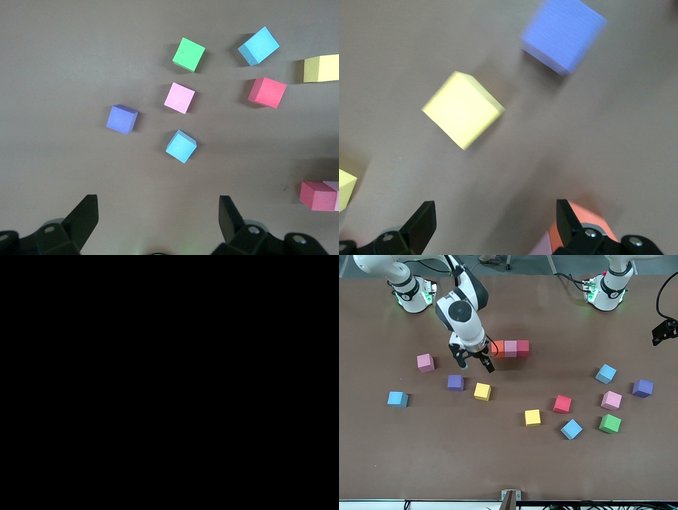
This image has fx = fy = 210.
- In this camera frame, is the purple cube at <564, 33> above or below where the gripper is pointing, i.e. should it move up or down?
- Direction: up.
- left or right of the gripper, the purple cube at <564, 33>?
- Right, as far as I can tell.
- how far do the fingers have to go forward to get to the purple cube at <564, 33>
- It's 0.052 m.
